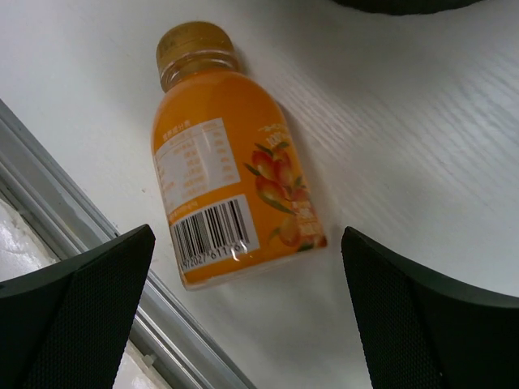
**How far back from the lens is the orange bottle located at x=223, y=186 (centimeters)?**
about 11.4 centimeters

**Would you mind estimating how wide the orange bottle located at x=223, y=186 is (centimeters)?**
about 6.0 centimeters

